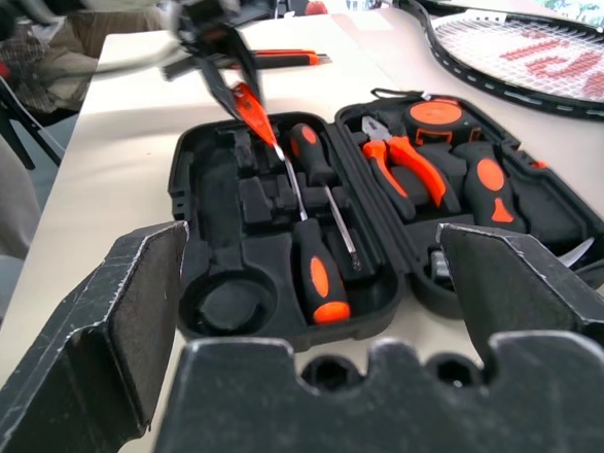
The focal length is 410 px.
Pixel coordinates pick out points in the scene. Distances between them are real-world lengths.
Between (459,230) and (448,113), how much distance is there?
0.321 metres

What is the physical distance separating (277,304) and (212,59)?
23.0 centimetres

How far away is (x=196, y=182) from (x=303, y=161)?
0.093m

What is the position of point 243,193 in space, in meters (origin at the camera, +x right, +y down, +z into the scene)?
(-0.045, -0.026, 0.315)

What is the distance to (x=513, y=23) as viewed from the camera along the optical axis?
0.646 meters

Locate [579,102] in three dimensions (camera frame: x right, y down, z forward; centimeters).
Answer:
(29.3, -13.1, 43.5)

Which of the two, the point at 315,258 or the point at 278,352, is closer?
the point at 278,352

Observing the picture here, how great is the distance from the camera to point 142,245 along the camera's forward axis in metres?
0.073

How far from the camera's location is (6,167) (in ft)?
3.207

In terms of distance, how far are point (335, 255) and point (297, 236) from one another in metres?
0.029

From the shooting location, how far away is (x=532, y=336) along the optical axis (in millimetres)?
53

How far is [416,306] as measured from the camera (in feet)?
0.872

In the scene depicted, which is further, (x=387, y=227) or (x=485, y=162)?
(x=485, y=162)

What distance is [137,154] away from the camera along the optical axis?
0.399 m

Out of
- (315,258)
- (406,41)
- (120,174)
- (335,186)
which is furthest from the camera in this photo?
(406,41)

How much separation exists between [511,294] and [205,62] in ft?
1.112

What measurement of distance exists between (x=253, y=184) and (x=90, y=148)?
206 mm

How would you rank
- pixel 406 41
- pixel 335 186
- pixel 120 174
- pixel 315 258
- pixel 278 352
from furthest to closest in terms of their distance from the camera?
pixel 406 41 > pixel 120 174 > pixel 335 186 > pixel 315 258 > pixel 278 352

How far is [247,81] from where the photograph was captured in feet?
1.179

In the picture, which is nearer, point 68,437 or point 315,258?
point 68,437

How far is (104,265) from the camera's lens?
6.8cm

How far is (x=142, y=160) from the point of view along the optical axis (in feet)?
1.283

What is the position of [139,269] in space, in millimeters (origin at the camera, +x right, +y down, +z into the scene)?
(-28, 7, 69)
